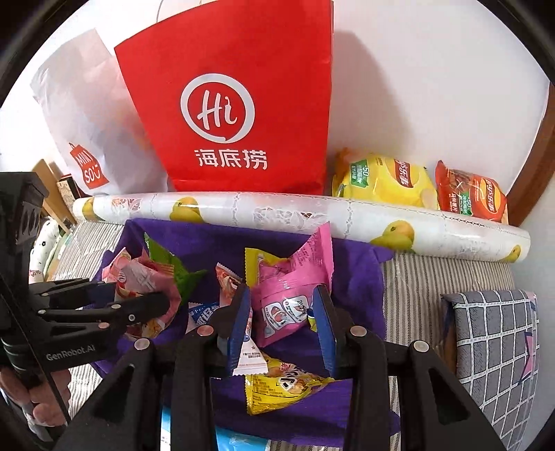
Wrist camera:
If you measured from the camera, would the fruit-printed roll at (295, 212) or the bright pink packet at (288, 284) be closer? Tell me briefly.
The nearer one is the bright pink packet.
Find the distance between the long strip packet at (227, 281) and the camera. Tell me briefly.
The camera is 19.8 centimeters from the long strip packet at (227, 281).
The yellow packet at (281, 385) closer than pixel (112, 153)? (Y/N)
Y.
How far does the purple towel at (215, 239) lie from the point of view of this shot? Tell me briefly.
That's 24.8 centimeters.
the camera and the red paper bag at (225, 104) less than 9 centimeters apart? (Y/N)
N.
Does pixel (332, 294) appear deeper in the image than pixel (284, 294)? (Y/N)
Y.
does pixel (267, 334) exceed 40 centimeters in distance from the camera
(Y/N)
N.
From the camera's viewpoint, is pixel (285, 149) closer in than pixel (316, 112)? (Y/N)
N.
